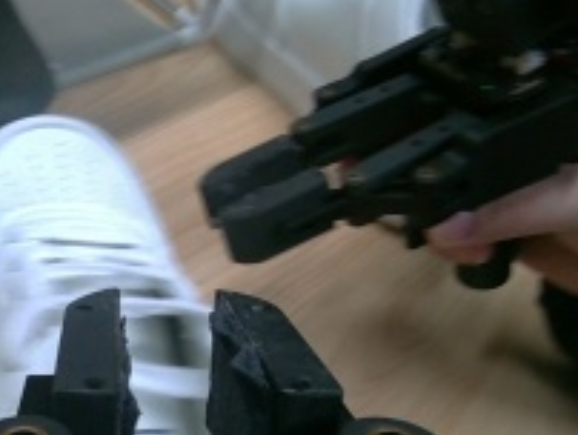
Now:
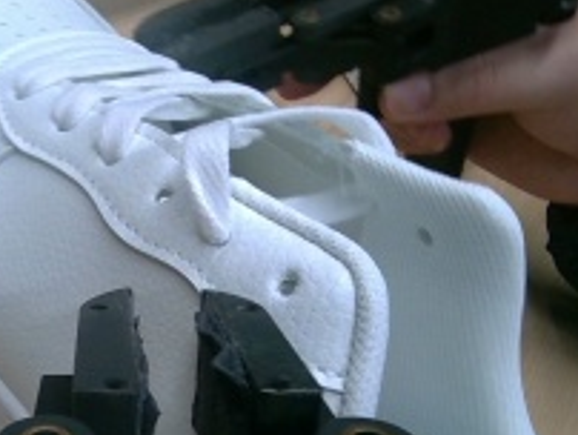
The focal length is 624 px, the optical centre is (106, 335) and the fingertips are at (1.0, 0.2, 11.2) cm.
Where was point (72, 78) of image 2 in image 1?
[45, 239]
